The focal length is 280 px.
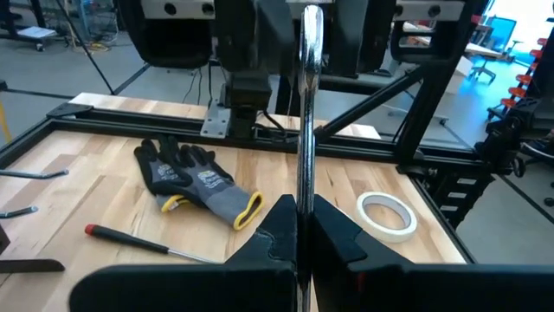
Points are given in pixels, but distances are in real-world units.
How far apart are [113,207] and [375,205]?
0.419m

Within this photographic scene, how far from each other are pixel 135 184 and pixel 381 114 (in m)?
2.876

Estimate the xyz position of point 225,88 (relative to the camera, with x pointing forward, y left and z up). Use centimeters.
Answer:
(53.4, 10.3, 13.3)

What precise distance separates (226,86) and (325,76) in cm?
64.5

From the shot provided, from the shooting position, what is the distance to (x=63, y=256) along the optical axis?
0.332 m

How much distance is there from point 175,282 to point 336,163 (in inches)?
22.45

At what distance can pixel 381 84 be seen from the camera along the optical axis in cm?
111.1

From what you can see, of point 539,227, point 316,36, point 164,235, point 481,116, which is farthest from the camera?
point 481,116

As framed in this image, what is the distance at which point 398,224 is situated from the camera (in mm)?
463

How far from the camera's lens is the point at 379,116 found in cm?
292.9

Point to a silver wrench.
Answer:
(299, 165)

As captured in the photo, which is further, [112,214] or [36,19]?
[36,19]

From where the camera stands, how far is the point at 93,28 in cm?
414.3

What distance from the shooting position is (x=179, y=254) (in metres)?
0.355

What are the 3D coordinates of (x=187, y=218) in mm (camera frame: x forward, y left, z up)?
(408, 134, -87)

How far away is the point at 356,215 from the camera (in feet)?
1.496

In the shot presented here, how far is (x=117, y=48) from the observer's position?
385.6cm

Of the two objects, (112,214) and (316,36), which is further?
(112,214)
